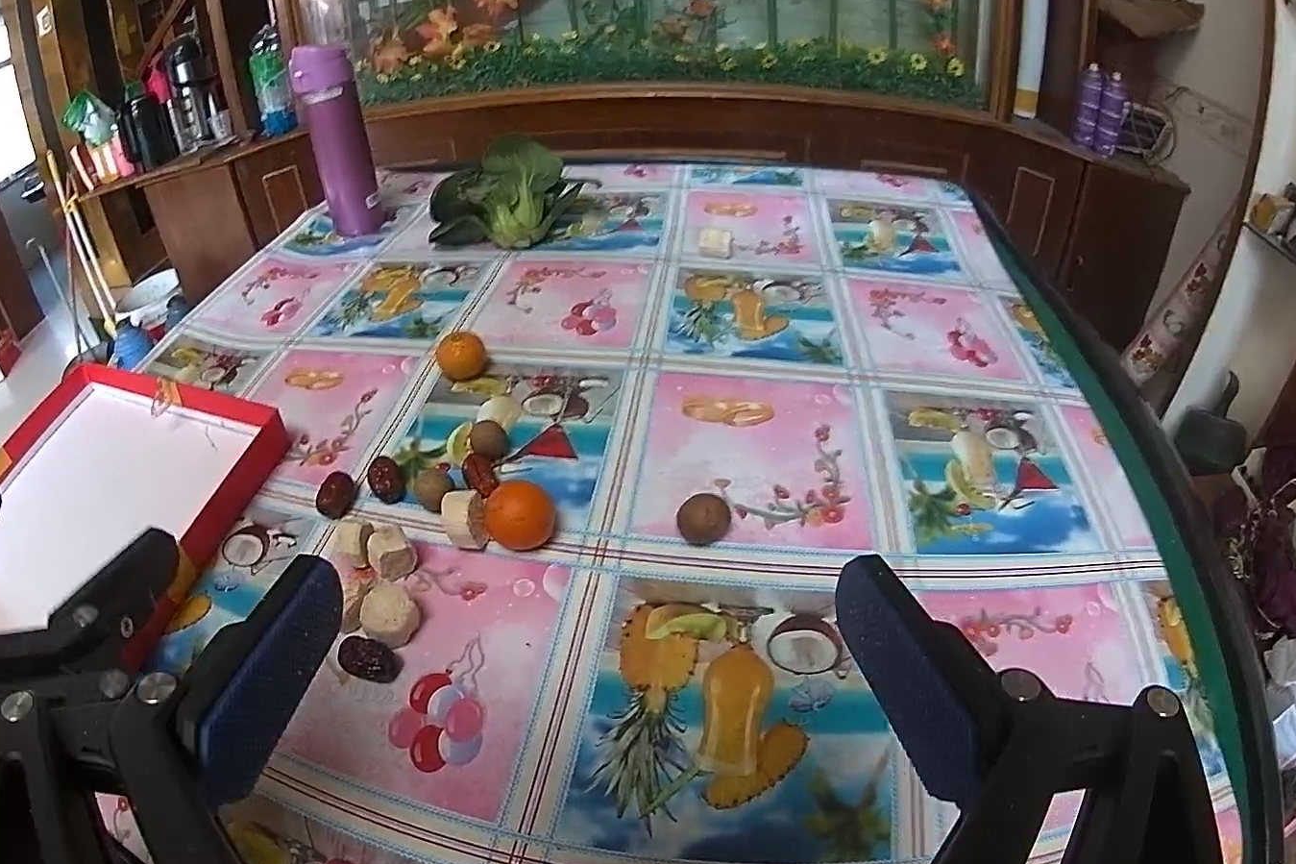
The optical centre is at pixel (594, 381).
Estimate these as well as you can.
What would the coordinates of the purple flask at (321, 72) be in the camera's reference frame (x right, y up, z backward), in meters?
(-0.274, 0.320, -0.498)
